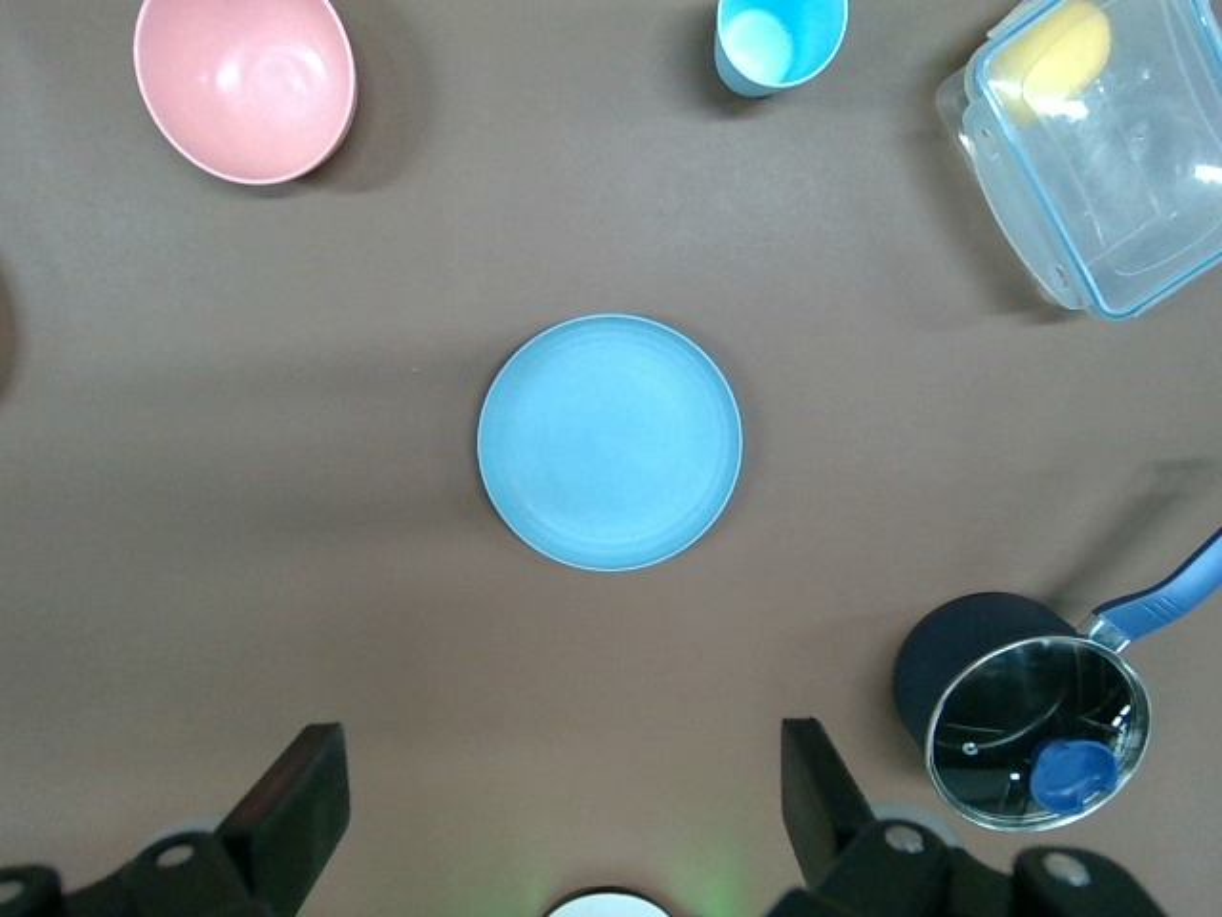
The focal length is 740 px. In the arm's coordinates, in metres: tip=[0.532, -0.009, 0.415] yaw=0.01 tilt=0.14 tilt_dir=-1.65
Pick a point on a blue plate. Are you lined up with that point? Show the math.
Blue plate: pixel (608, 421)
Where the gripper would land: (602, 398)
Offset right in the image ≈ 0.004 m
Offset up in the image ≈ -0.018 m
Image right, in the arm's axes = (cos(yaw), sin(yaw)) = (cos(0.01), sin(0.01)) = (1.000, 0.010)
Image up, in the arm's axes = (-sin(yaw), cos(yaw)) = (-0.010, 1.000)
Move = offset right · image right + offset up · image up = 0.004 · (1.000, 0.010) + (-0.018) · (-0.010, 1.000) = (0.004, -0.018) m
Goal = tip + move = (0.532, -0.009) + (0.004, -0.018) = (0.536, -0.027) m
Length of the move = √(0.004² + (-0.018)²) = 0.018 m
Lined up (within 0.02 m)? 0.018 < 0.02, so yes
